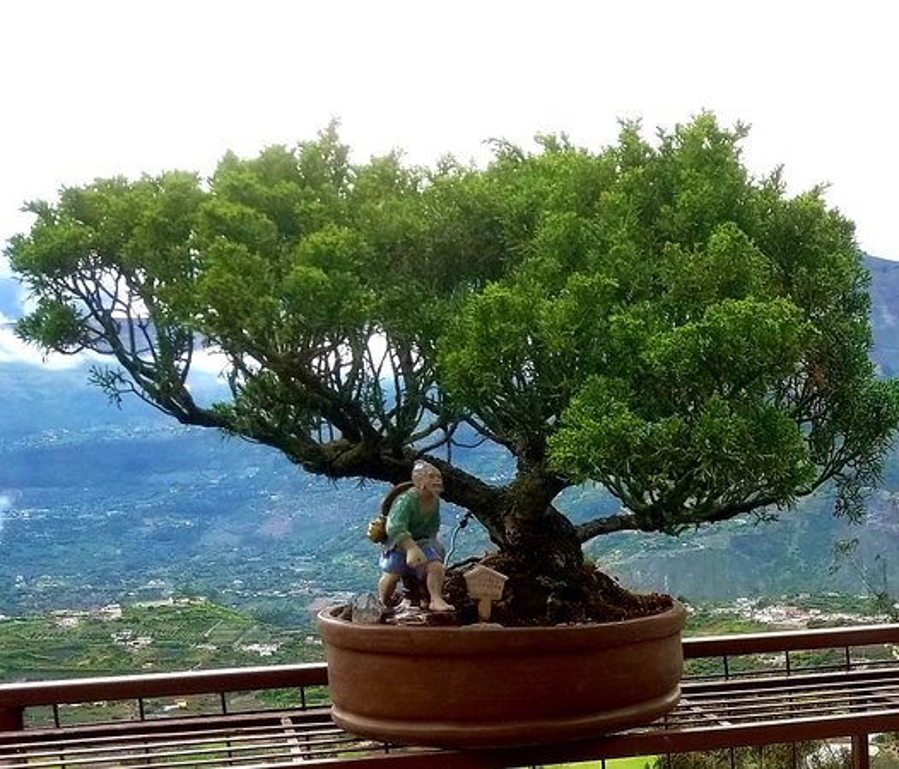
What is the real-world size of the small figurine at [416, 539] at its longest? (Unit: metres) Answer in a sentence.
Answer: The estimate for the length of the small figurine at [416, 539] is 0.14 m.
Okay, and how long is the round clay planter at [499, 679]? (Unit: metres) Answer in a sentence.
Answer: The length of the round clay planter at [499, 679] is about 0.34 m.
